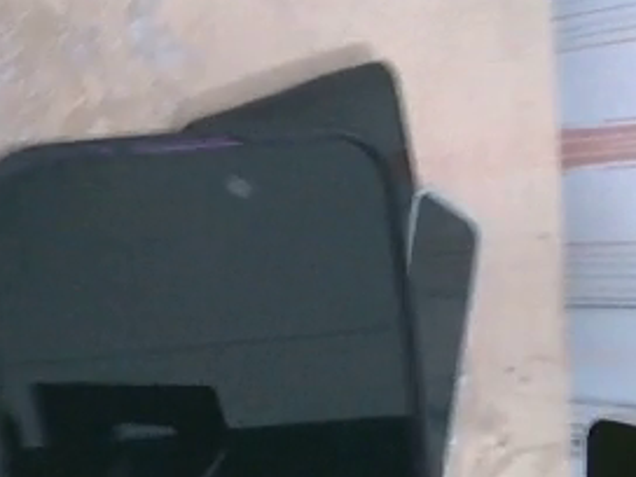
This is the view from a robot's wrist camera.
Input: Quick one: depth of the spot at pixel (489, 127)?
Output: 0.565 m
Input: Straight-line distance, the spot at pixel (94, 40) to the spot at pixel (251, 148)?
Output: 0.198 m
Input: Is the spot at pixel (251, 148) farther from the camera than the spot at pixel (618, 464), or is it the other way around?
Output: the spot at pixel (618, 464)
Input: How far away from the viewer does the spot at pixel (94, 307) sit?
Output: 0.129 m
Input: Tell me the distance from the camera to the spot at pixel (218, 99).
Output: 0.371 m
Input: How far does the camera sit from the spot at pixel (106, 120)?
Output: 0.322 m
